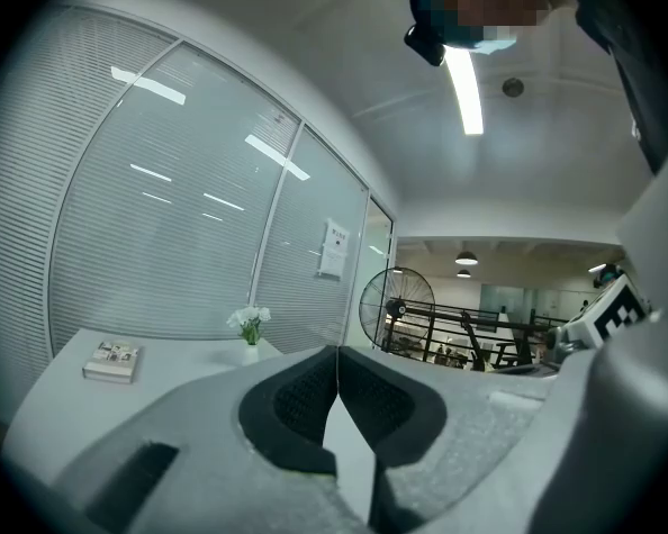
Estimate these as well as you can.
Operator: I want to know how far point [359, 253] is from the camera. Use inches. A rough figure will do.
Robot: ~72 in
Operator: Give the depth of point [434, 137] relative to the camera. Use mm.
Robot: ~1730 mm
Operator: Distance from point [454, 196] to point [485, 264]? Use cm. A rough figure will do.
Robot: ~465 cm
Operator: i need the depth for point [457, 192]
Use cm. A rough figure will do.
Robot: ~227 cm
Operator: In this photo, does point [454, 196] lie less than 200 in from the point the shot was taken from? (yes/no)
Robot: yes
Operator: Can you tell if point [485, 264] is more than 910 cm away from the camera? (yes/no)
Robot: no
